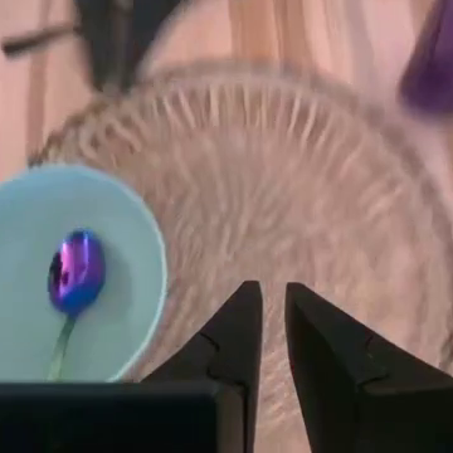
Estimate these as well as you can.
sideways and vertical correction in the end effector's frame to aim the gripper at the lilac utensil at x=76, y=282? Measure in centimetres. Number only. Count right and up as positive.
[-12.3, -8.1]
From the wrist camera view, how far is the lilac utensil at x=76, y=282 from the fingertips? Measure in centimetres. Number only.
21.6
